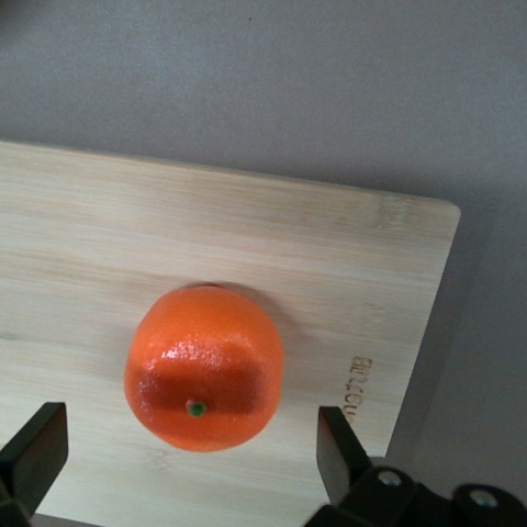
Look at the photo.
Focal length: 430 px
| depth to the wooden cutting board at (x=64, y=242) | 0.221 meters |
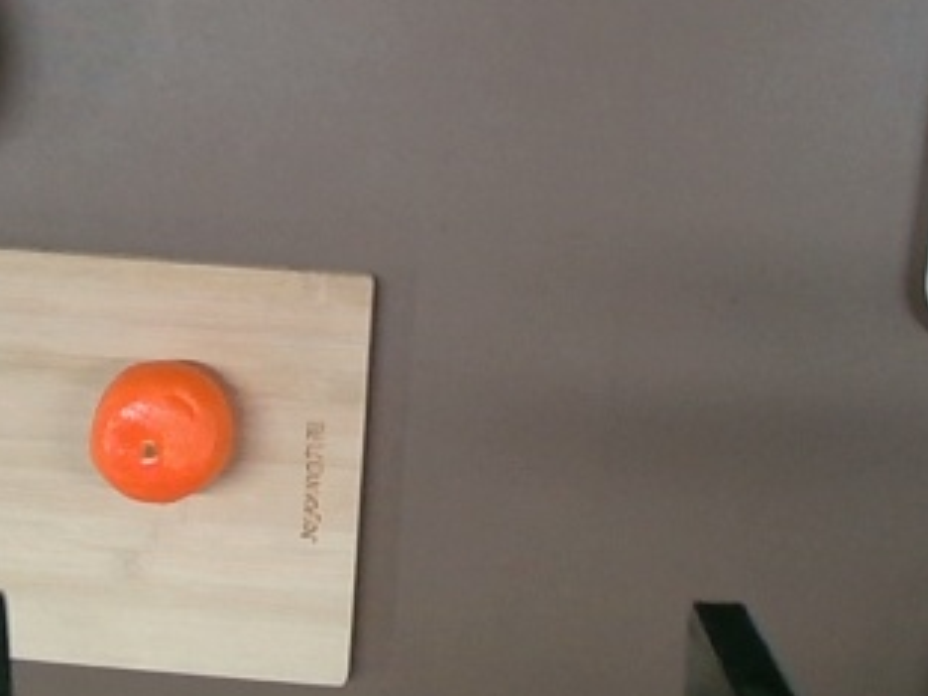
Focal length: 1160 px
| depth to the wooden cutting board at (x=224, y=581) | 0.658 meters |
